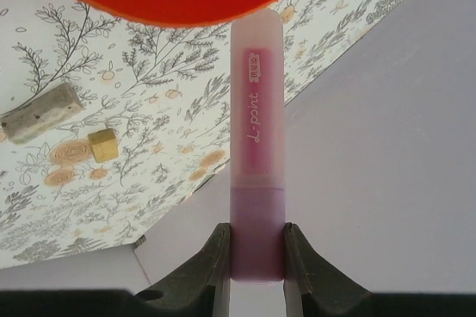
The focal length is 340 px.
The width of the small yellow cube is 1 in.
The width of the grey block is 1 in.
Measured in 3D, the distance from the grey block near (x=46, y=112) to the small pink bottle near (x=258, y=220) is 8 in.
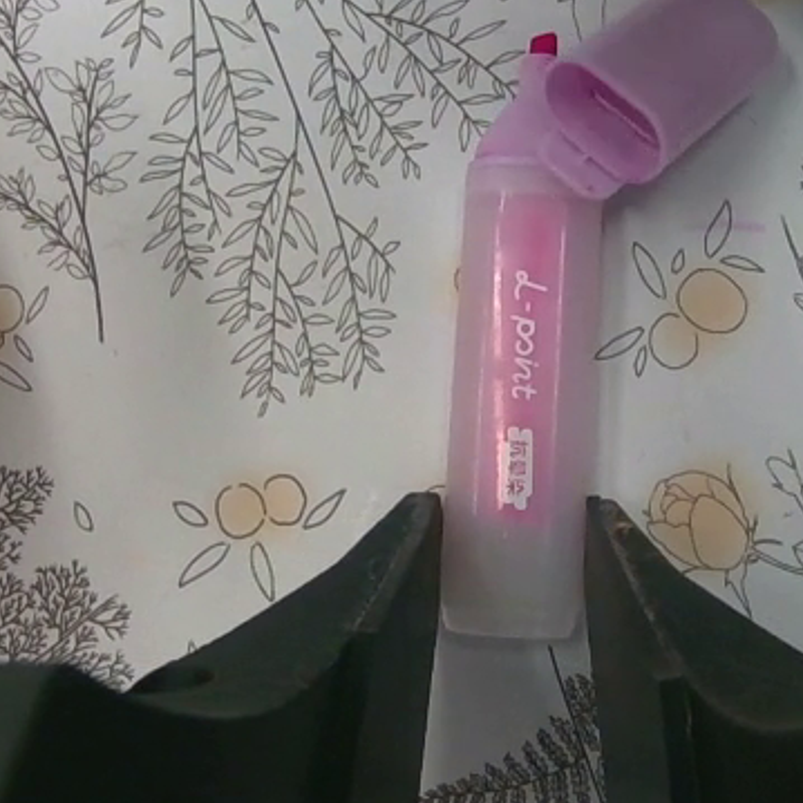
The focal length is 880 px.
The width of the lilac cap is 1 in.
